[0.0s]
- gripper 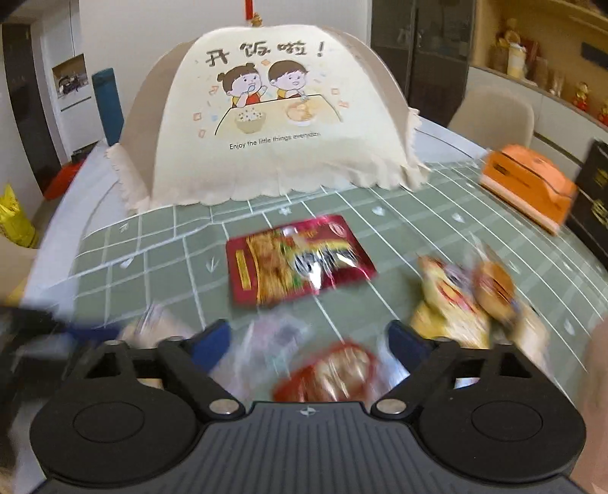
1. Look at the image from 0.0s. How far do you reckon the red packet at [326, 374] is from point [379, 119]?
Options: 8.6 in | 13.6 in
13.6 in
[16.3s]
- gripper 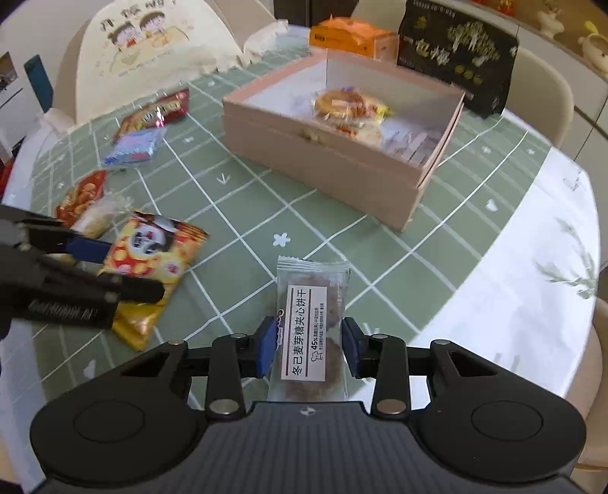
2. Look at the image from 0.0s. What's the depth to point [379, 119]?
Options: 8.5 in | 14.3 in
14.3 in
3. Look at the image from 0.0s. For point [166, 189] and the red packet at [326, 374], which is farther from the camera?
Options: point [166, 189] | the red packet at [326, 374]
point [166, 189]
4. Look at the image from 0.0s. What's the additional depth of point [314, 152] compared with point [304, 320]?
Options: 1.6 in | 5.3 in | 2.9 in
5.3 in
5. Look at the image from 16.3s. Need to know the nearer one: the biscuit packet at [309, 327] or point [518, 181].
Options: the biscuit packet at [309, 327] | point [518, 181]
the biscuit packet at [309, 327]
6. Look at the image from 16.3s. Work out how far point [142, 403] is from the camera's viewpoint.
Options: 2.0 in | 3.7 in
2.0 in
